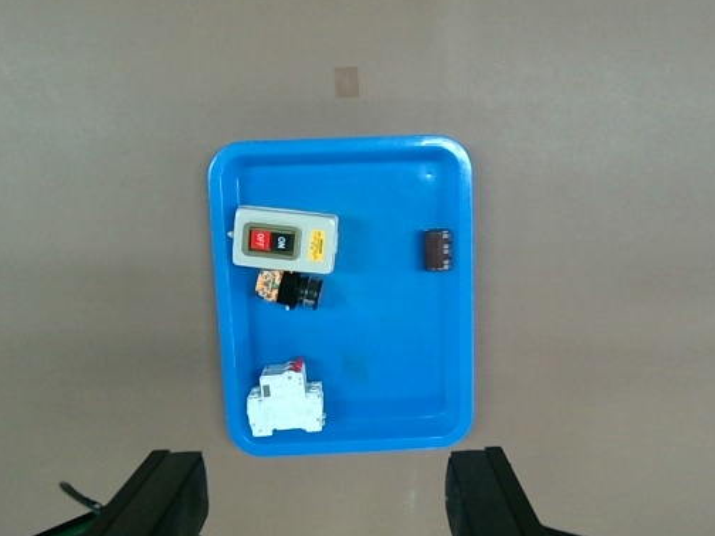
### Distance from camera to point [633, 115]: does it exceed 20 centimeters?
Yes

### How far away from the viewer does the blue tray at [450, 280] sit? Give it in centimeters.
58.3 centimeters

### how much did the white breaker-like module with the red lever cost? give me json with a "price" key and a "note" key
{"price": null, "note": "can't tell the price from a photo"}

### Please tell me the depth of point [9, 43] as seen from the camera. Give it in centimeters.
54.7 centimeters

### how far away is point [511, 360] from the blue tray at [450, 280]
Give it in centimeters.
12.1 centimeters

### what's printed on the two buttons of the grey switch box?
the red button says off and the black one says on.

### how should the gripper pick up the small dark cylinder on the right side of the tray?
grip it gently around its sides

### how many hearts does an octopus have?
an octopus has three hearts.

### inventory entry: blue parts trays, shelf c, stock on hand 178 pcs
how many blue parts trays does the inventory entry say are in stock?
the entry lists 178 pcs in stock.

